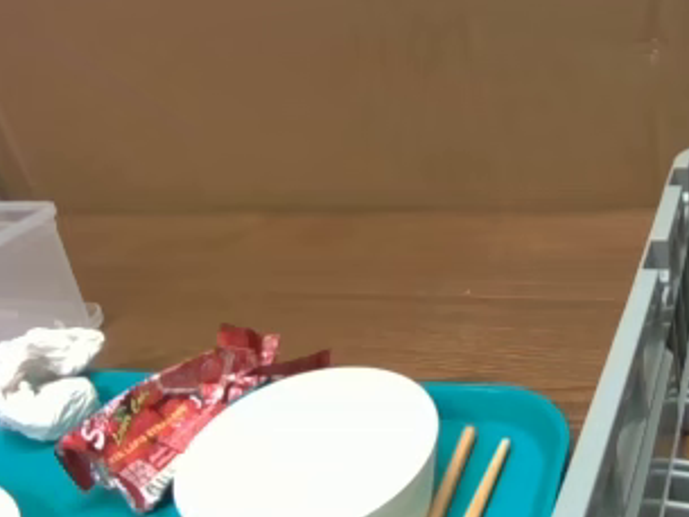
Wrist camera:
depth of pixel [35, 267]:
58.4cm
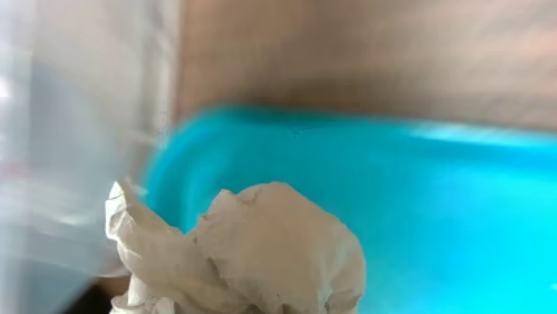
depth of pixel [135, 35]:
19.8cm
